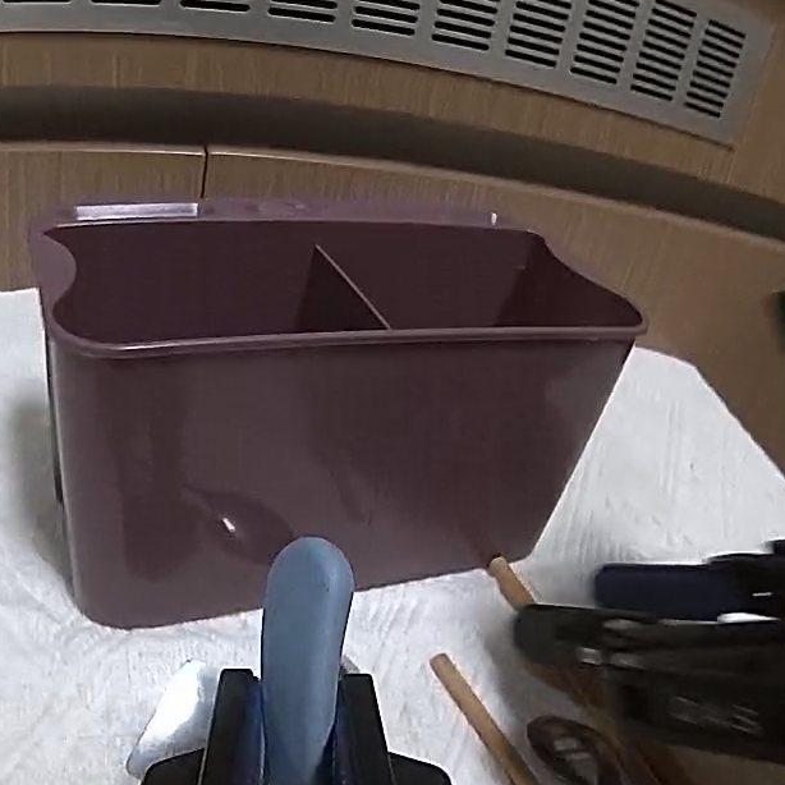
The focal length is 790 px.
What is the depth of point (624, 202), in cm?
39.6
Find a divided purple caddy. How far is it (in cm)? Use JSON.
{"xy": [390, 385], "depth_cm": 21.1}
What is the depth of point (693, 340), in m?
0.457
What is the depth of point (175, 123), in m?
0.329
